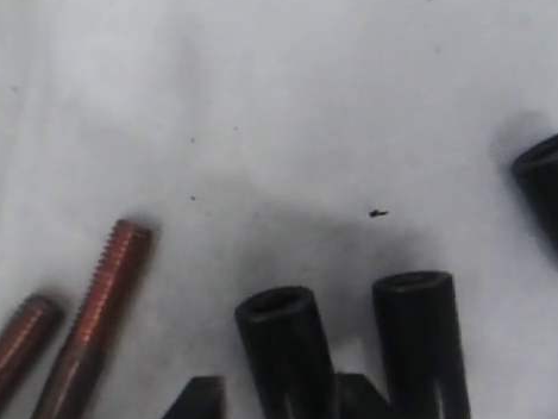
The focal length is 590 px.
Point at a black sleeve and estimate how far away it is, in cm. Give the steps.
Position in the image: (286, 351)
Endpoints: (255, 383), (331, 363)
Span in the image = sqrt((331 - 255)^2 + (383 - 363)^2) = 79 px
Real span ≈ 1.7 cm
Depth = focal length * real span / span in the image = 590 * 1.7 / 79 = 12.7 cm
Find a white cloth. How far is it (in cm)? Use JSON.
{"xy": [249, 100], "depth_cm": 13.7}
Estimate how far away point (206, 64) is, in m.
0.134
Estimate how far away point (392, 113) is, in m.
0.143
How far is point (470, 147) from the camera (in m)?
0.148
